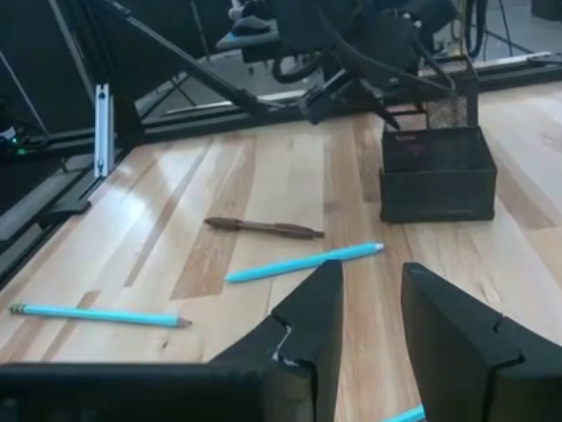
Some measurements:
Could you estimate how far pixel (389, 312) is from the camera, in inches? 12.2 inches.
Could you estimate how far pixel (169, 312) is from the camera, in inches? 14.5 inches.
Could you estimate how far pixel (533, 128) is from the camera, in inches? 20.2 inches.
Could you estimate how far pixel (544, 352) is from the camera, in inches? 2.3 inches.
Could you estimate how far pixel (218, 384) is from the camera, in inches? 1.4 inches.
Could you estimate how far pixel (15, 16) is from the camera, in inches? 109.6 inches.
